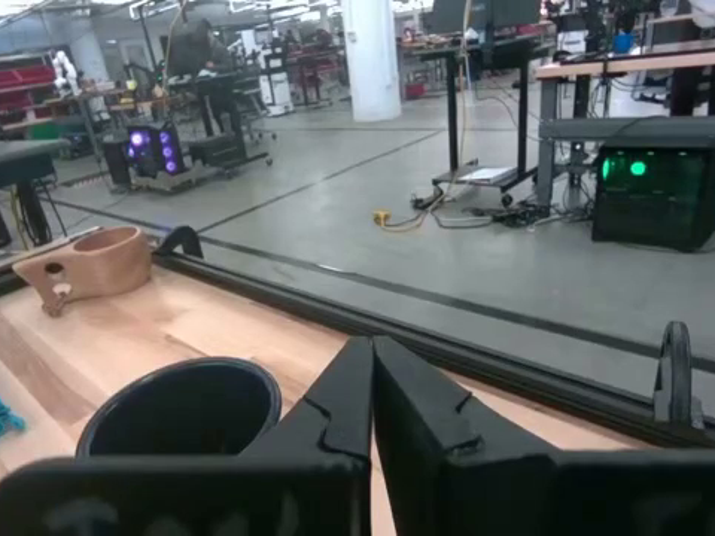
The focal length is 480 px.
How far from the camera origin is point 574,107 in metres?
2.892

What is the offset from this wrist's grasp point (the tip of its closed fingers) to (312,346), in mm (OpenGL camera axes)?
(-45, -53, -335)

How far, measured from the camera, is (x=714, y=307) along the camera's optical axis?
1966 millimetres

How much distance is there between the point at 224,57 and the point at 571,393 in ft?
17.451

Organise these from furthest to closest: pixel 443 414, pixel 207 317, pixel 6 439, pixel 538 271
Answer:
pixel 538 271
pixel 207 317
pixel 6 439
pixel 443 414

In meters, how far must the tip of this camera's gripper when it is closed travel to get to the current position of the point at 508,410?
0.270

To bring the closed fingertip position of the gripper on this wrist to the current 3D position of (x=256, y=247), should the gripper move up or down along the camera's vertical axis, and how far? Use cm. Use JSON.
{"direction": "up", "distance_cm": 15.2}

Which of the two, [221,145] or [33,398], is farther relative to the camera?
[221,145]

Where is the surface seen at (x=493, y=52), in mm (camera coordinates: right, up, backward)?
(791, 1263, -2883)

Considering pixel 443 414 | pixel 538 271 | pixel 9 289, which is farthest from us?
pixel 538 271

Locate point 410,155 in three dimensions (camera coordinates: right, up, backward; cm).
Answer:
(48.8, 106.5, -461.9)

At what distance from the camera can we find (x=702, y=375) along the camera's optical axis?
161.1 centimetres

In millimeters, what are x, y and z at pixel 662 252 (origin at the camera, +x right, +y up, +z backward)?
(1471, 76, -2437)

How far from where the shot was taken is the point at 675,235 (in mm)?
2435

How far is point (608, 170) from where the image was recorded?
2.548 m

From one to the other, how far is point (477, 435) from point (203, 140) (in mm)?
5135

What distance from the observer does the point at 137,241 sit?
1.970 ft

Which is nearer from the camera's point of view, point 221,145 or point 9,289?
point 9,289

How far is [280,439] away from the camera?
0.197ft

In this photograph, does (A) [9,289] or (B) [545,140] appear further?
(B) [545,140]

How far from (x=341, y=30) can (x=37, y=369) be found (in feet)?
19.422

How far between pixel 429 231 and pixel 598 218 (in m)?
0.924

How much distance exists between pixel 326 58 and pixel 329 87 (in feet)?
1.461

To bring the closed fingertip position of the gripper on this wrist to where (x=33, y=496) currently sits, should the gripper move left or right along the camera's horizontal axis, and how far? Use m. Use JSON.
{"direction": "left", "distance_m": 0.026}

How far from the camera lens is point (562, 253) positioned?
2.555m

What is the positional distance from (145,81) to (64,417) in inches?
199.57

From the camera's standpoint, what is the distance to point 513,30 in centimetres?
297.5
